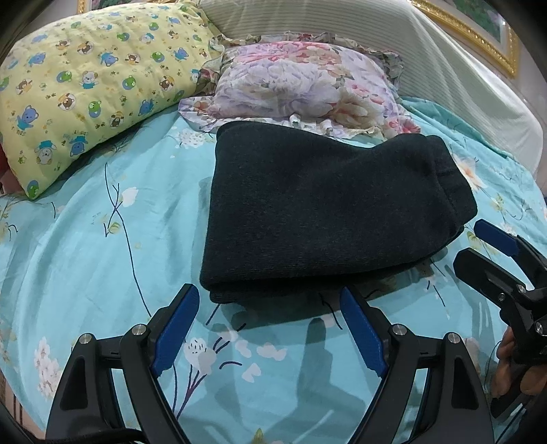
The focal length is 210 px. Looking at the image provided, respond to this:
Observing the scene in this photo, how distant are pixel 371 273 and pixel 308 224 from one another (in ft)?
0.180

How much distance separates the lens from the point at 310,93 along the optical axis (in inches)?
11.73

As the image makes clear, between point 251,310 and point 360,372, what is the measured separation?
0.285ft

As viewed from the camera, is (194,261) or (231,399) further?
(194,261)

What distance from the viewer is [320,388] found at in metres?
0.099

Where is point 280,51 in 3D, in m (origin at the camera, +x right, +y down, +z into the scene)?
(0.022, -0.355, 0.311)

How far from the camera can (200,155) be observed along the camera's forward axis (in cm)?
25.8

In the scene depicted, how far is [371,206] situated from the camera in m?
0.128

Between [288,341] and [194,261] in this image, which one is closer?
[288,341]

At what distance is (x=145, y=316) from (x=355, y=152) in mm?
214

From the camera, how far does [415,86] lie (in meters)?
0.340

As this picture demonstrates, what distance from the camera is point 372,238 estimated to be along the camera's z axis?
11.7cm

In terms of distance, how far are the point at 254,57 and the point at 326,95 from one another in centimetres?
16.8

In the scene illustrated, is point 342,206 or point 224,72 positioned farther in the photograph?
point 224,72

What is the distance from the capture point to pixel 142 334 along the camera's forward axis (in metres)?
0.065

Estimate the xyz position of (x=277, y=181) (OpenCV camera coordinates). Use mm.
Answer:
(5, -30, 132)

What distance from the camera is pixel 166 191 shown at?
20.5 cm
